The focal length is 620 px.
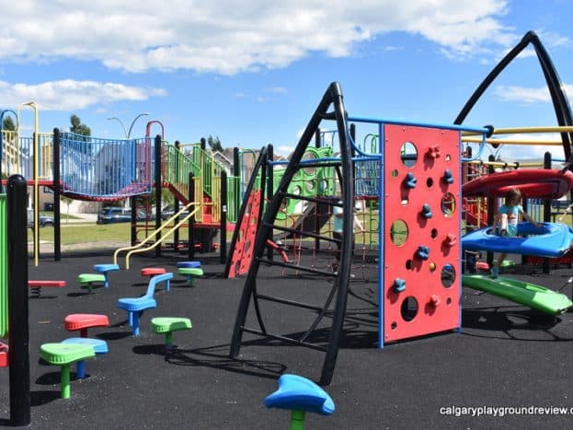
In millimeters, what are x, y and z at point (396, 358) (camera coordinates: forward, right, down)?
(5868, 1050, 1365)

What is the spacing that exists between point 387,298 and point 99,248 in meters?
14.7

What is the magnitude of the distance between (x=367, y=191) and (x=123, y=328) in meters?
10.8

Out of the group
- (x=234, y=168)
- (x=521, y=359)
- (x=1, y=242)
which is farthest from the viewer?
(x=234, y=168)

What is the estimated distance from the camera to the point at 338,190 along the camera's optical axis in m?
22.9

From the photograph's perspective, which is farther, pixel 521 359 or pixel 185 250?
pixel 185 250

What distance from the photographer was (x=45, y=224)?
4230 centimetres

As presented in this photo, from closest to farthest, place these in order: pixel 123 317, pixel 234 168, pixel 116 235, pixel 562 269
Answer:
1. pixel 123 317
2. pixel 562 269
3. pixel 234 168
4. pixel 116 235

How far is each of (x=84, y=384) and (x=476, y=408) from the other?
3.04 metres

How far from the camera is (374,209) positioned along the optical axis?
31535 mm

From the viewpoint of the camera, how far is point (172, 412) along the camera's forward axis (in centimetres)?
432

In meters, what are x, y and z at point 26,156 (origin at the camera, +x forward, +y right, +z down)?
(14.70, -6.20, -1.40)

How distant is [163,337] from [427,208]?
315 cm

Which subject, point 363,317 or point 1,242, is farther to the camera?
point 363,317

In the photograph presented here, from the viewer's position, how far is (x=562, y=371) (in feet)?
18.1

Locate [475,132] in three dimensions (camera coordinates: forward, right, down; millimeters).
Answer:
(7447, 2276, -999)

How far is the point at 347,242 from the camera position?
5082 millimetres

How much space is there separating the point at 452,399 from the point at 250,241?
7.94m

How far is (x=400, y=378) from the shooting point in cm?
520

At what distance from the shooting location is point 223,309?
8421 mm

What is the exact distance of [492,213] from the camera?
12.9 m

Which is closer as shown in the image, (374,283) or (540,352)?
(540,352)

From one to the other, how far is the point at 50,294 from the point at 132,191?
6.45m
